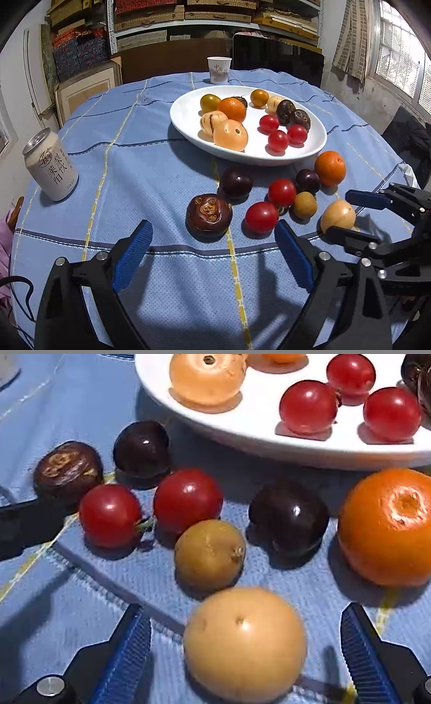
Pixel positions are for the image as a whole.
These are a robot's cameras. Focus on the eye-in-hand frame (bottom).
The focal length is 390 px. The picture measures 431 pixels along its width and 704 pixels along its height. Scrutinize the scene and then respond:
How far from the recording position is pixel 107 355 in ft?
1.039

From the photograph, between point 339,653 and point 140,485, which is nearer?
point 339,653

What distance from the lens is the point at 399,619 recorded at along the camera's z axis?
140 millimetres

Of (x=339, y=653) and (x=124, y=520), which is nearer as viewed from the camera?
(x=339, y=653)

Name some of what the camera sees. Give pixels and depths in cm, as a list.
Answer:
- yellow-tan fruit [244, 645]: 11.0 cm

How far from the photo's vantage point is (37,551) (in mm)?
186

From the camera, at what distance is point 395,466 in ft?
0.502

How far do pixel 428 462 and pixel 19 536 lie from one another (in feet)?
0.567

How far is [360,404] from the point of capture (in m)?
0.213

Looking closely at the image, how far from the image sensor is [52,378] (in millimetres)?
300

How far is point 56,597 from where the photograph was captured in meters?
0.168

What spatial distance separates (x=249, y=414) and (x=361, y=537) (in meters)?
0.115

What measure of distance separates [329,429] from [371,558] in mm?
94

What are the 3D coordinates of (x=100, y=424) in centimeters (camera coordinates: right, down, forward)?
(-7.8, -6.9, 24.6)

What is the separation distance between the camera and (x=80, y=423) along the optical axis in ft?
0.819

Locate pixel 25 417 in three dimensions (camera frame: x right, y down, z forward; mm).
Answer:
(-150, -85, 270)

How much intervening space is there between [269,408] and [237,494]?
65 mm
